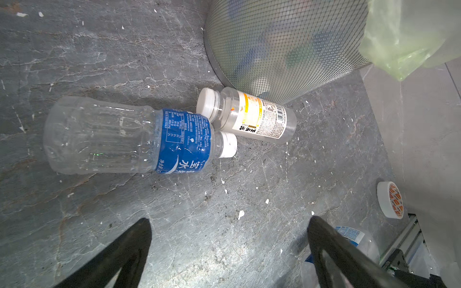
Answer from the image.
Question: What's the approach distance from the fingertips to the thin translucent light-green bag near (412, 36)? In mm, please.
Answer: 78 mm or so.

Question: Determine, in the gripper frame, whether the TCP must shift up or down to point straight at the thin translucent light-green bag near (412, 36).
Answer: For pointing at the thin translucent light-green bag near (412, 36), the required vertical shift in gripper coordinates is up.

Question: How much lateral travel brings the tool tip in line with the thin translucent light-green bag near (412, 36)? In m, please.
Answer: 0.140 m to the right to line up with the thin translucent light-green bag near (412, 36).

